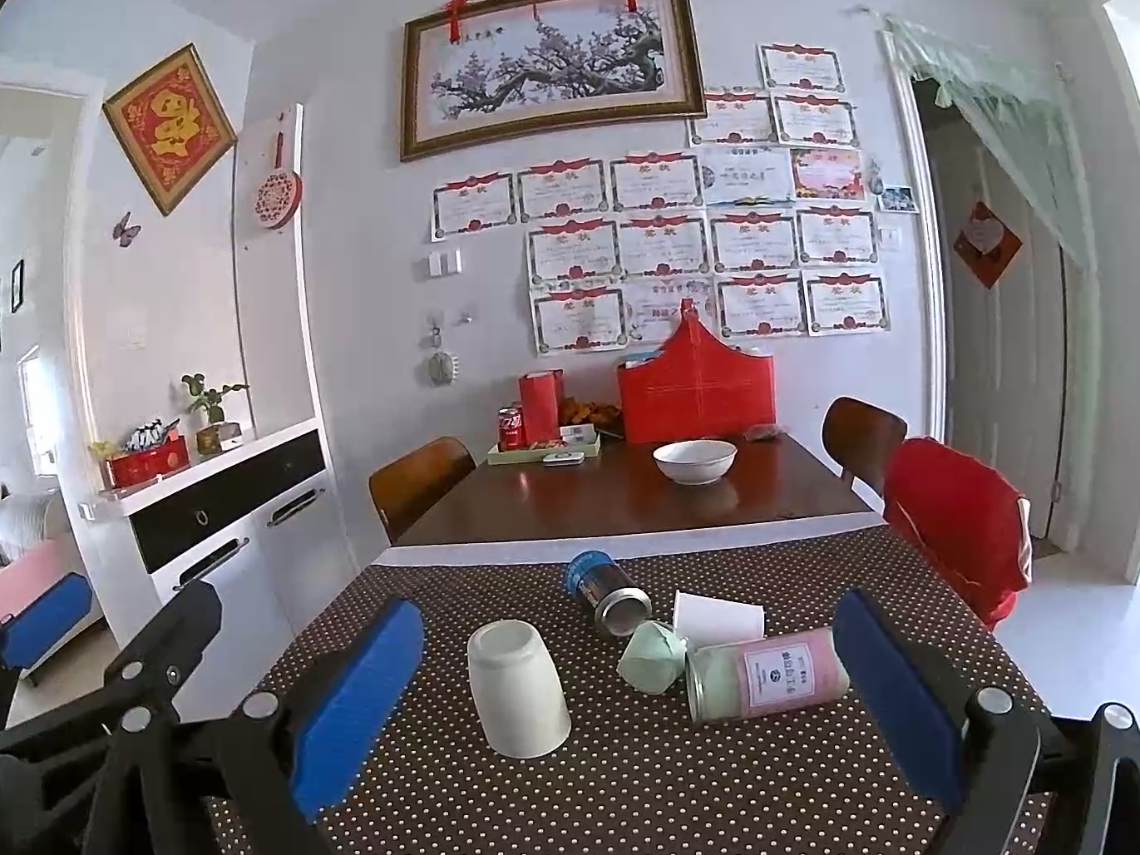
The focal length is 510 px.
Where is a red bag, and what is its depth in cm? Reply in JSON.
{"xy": [696, 391], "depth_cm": 134.7}
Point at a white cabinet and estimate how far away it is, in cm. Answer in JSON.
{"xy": [208, 511], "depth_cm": 103.3}
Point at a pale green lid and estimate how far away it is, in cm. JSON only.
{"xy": [653, 657], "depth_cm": 43.8}
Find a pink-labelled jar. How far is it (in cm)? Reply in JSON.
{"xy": [766, 674], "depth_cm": 37.7}
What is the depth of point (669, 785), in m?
0.339
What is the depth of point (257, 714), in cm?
6.1
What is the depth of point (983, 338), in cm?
202.7
